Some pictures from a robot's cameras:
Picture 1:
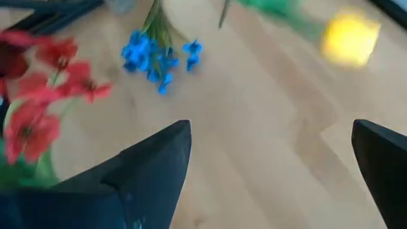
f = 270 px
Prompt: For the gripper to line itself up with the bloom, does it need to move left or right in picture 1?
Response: left

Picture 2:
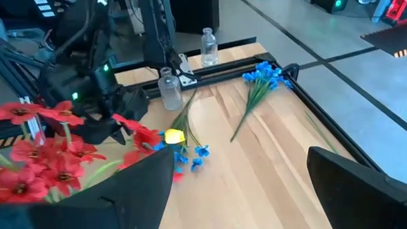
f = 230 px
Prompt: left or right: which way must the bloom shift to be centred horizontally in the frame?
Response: right

